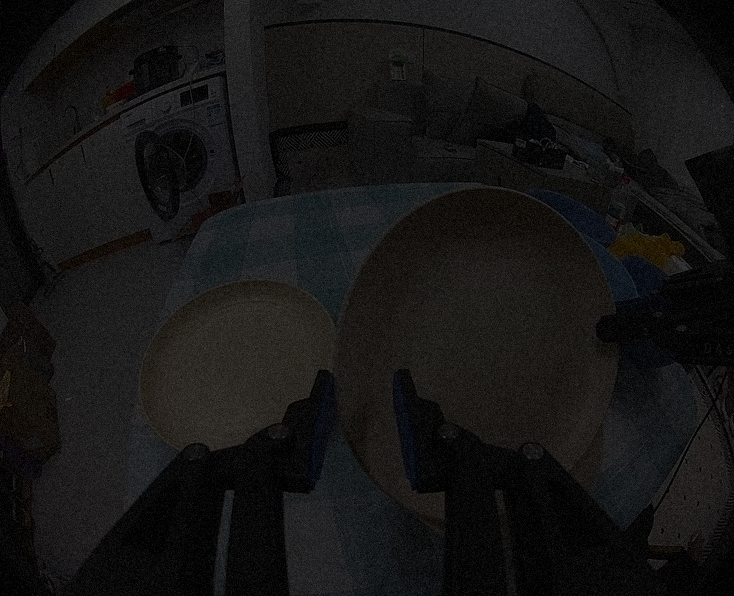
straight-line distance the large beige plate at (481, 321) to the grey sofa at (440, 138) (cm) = 173.2
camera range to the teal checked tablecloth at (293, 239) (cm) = 41.5
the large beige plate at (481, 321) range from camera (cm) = 15.6
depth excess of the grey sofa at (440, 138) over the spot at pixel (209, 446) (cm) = 130.3
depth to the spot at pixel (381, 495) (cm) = 16.6
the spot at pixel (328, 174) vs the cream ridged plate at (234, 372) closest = cream ridged plate at (234, 372)
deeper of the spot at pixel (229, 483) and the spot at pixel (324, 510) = spot at pixel (324, 510)
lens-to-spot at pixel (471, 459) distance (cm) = 6.4
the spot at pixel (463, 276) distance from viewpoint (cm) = 16.0
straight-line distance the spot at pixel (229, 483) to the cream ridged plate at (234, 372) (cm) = 19.4
